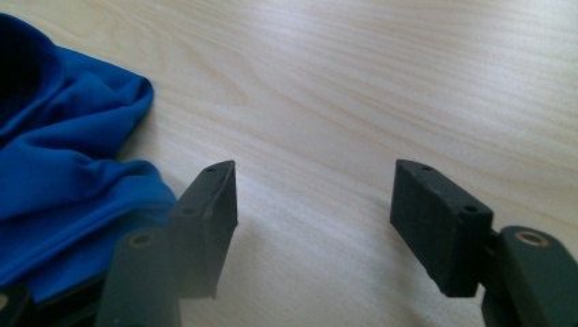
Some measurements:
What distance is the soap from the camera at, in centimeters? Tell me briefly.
I can't tell, because I don't see any soap.
Can you tell if the cloth is more than 7 cm away from the camera?
yes
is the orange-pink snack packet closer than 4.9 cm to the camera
The camera can't see the orange-pink snack packet from here.
Distance of the point at (241, 37) from camera < 28 cm?
yes
